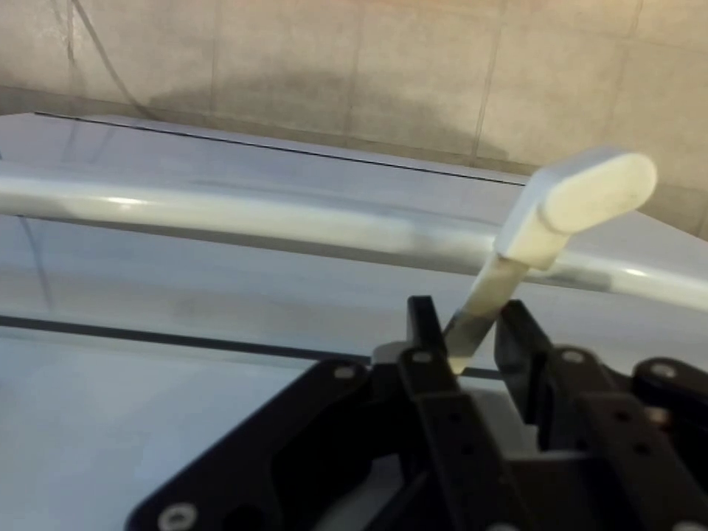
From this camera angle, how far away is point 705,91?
92.9 cm

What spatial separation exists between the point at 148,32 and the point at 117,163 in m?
0.543

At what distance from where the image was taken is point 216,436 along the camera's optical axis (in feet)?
0.453

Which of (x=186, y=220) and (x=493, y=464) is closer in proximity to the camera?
(x=493, y=464)

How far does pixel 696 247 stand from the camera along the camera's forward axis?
1.571 ft

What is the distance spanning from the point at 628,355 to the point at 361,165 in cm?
45.3

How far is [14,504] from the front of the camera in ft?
0.370

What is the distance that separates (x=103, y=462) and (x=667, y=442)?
4.60 inches

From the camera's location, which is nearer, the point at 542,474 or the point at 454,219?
the point at 542,474

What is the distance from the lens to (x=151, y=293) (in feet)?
0.738

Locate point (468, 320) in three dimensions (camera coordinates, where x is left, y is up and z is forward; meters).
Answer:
(-0.034, -0.016, 0.158)

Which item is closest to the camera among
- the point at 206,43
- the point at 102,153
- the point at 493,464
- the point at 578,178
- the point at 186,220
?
the point at 493,464

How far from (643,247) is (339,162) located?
339mm

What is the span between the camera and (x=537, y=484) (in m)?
0.088

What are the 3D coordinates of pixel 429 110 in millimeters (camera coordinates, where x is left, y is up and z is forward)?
(-131, 268, 931)

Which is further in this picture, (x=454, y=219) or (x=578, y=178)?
(x=454, y=219)

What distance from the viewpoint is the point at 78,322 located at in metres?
0.195

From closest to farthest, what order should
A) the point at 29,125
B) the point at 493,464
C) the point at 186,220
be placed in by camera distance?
the point at 493,464
the point at 186,220
the point at 29,125

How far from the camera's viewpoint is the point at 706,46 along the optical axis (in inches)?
35.76

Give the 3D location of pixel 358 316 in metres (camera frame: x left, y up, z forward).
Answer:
(-0.002, -0.021, 0.229)

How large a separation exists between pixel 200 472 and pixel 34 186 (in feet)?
0.440

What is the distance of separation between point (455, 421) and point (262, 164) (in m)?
0.480

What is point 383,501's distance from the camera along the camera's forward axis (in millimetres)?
124
